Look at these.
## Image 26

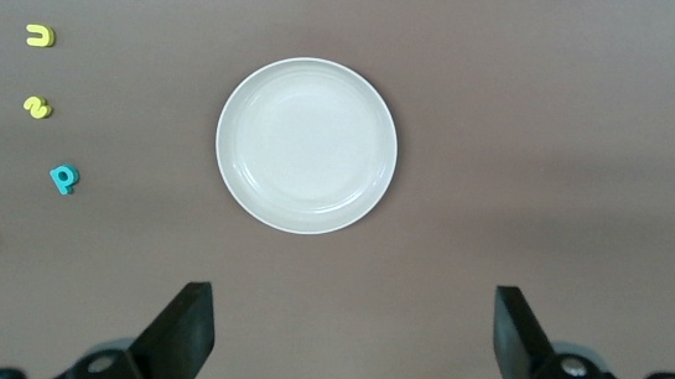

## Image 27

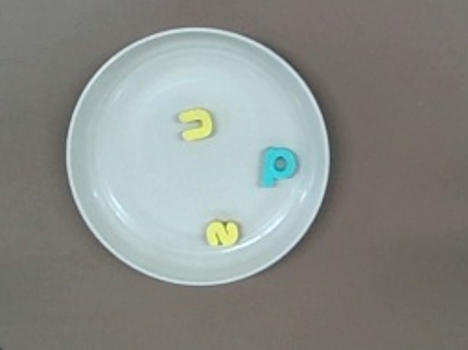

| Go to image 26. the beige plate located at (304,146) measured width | 7.8 in |
